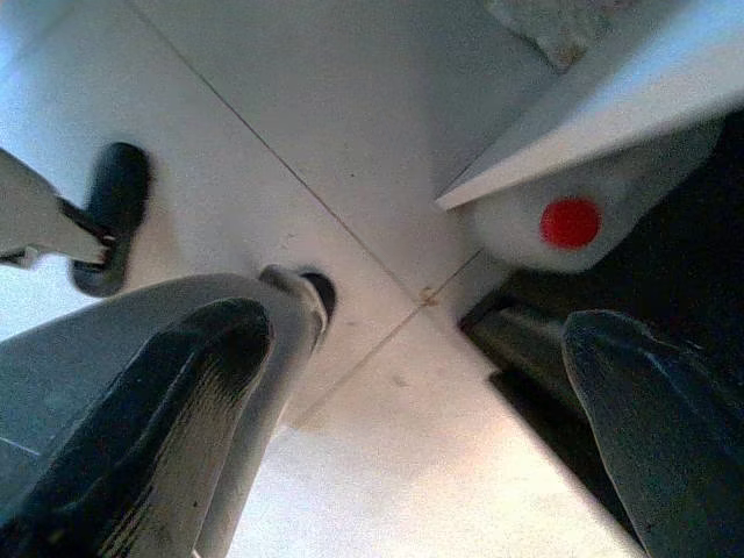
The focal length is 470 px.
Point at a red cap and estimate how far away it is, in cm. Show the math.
Location: (570, 220)
Opposite edges: (539, 223), (601, 223)
Span in pixels = 601 - 539 = 62 px
Physical span ≈ 4.8 cm
Depth = focal length · physical span / span in pixels = 470 · 4.8 / 62 = 36.4 cm
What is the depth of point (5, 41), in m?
0.571
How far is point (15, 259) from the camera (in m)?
0.427
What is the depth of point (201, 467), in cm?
7.4
